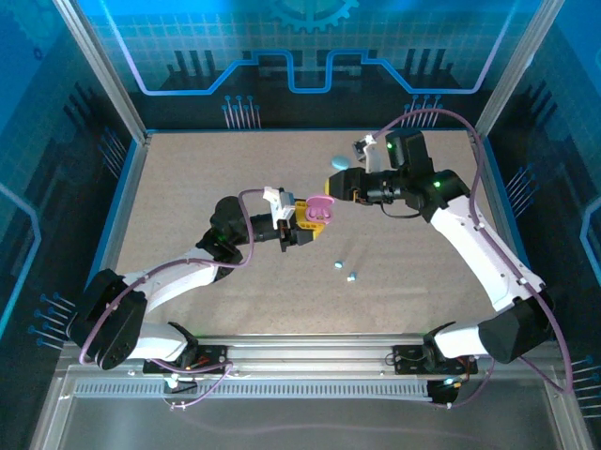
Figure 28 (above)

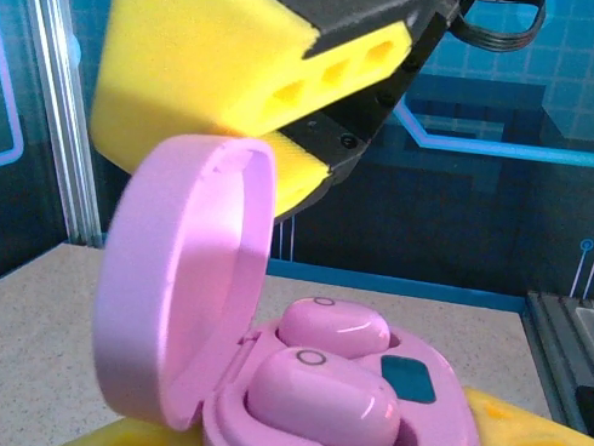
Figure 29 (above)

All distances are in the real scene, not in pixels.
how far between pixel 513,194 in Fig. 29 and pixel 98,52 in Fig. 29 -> I'd say 62.6 cm.
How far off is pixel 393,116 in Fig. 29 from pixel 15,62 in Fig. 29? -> approx 51.9 cm
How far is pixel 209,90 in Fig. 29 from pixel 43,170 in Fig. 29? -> Just about 76.5 cm.
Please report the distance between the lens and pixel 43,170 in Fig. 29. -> Around 74.5 cm.
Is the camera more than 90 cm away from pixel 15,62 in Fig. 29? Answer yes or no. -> No
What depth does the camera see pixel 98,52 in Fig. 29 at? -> It's 71.6 cm away.
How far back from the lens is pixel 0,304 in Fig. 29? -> I'd say 60.6 cm.
